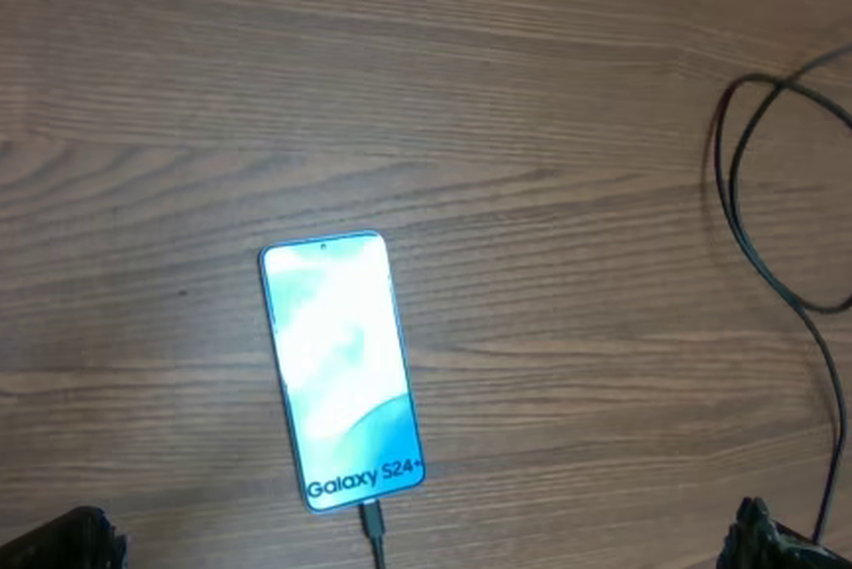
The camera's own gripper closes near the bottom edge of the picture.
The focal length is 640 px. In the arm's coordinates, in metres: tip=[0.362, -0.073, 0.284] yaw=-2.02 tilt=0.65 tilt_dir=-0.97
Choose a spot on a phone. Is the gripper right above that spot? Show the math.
Phone: at (323, 274)
Spot straight below the gripper: (248, 422)
Gap right in the image ≈ 0.039 m
Gap up in the image ≈ 0.087 m
Image right, in the arm's axes = (cos(yaw), sin(yaw)) = (cos(-2.02), sin(-2.02)) = (-0.434, -0.901)
Image up, in the arm's axes = (-sin(yaw), cos(yaw)) = (0.901, -0.434)
Move = gap right × image right + gap up × image up = 0.039 × (-0.434, -0.901) + 0.087 × (0.901, -0.434) = (0.061, -0.073) m
Target = tip + move = (0.362, -0.073) + (0.061, -0.073) = (0.423, -0.146) m
Length of the move = √(0.061² + (-0.073)²) = 0.095 m
Lined up (within 0.02 m)? 0.095 ≥ 0.02, so no
